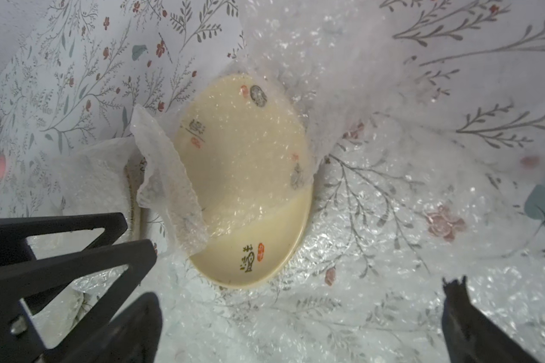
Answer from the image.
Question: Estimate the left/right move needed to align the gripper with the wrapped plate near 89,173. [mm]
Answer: Left by 222 millimetres

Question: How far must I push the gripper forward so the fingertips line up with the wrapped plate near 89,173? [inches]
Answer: About 7.5 inches

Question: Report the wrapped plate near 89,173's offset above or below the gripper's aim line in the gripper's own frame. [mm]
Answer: Down by 66 millimetres

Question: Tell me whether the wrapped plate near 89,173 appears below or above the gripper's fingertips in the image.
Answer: Above

